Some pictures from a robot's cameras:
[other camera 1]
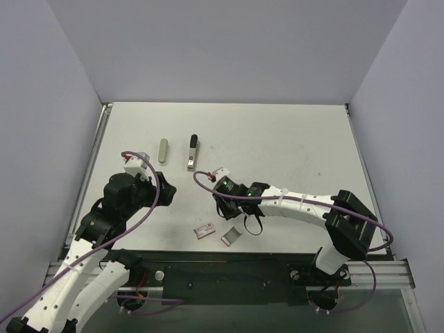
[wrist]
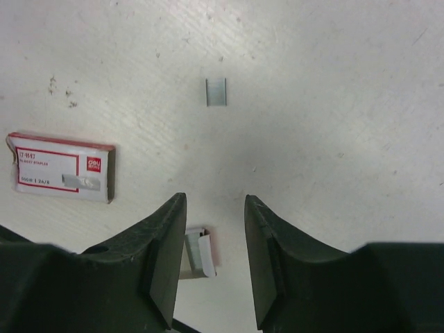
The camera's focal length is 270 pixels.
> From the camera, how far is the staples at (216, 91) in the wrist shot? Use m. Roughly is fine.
0.18
